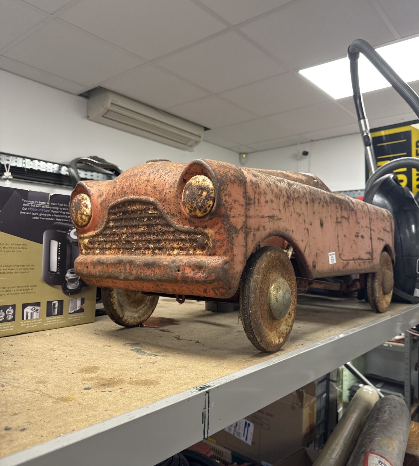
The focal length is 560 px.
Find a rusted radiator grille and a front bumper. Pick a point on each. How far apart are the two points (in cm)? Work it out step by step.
Rusted radiator grille: pixel (142, 233), depth ≈ 123.2 cm
Front bumper: pixel (159, 274), depth ≈ 116.2 cm
Difference in the image plane ≈ 9.5 cm
Depth difference = 123.2 - 116.2 = 7.0 cm
Straight-line distance = sqrt(difference in the image plane^2 + depth difference^2) = sqrt(9.5^2 + 7.0^2) = 11.8 cm
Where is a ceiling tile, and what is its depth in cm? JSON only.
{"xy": [72, 54], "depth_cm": 272.7}
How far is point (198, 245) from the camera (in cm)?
114.0
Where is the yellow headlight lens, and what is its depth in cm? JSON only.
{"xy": [199, 195], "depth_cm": 111.6}
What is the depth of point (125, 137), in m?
3.774
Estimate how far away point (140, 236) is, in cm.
123.6
